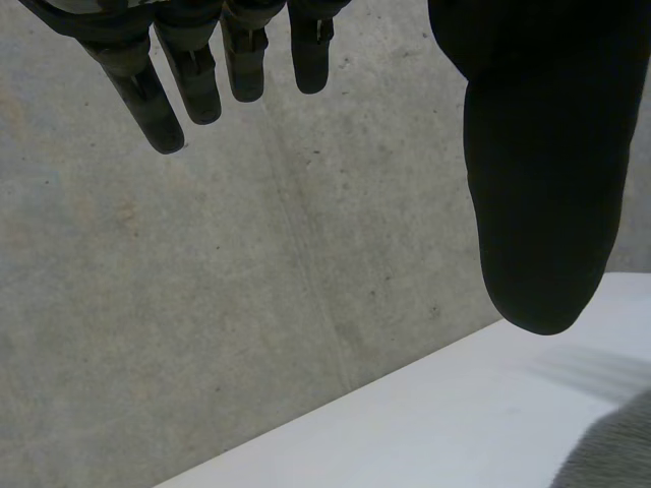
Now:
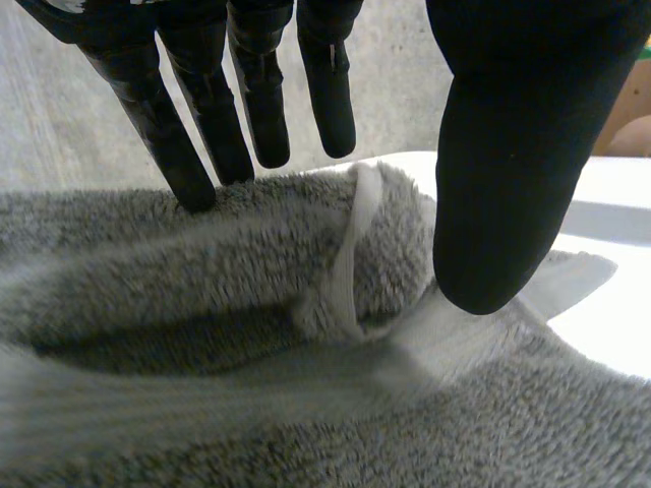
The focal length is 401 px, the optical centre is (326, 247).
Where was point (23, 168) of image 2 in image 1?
[321, 361]
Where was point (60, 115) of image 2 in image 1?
[339, 320]
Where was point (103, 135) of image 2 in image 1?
[364, 327]
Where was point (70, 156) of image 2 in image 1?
[346, 346]
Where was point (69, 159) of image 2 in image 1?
[346, 348]
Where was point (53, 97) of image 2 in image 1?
[334, 309]
